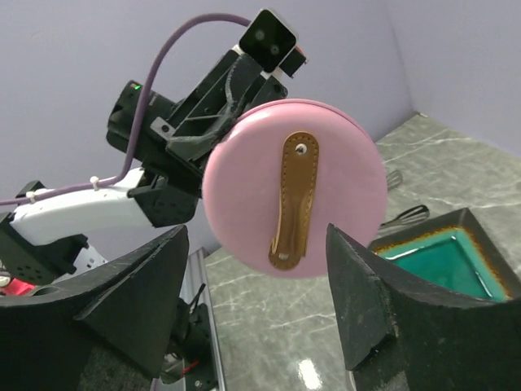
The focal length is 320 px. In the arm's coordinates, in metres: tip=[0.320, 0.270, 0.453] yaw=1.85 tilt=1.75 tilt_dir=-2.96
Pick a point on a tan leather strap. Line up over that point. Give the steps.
Tan leather strap: pixel (288, 246)
Going straight down, the gripper lands: below the image
Gap right in the image ≈ 0.001 m
Gap up in the image ≈ 0.019 m
Image right, in the arm's axes = (cos(yaw), sin(yaw)) = (cos(1.85), sin(1.85)) = (-0.276, 0.961)
Image up, in the arm's axes = (-sin(yaw), cos(yaw)) = (-0.961, -0.276)
Move = gap right · image right + gap up · image up = 0.001 · (-0.276, 0.961) + 0.019 · (-0.961, -0.276) = (-0.019, -0.004) m
Goal = tip + move = (0.320, 0.270) + (-0.019, -0.004) = (0.301, 0.266) m
Length of the move = √((-0.019)² + (-0.004)²) = 0.019 m
Lined up already (within 0.02 m)? 0.019 < 0.02, so yes
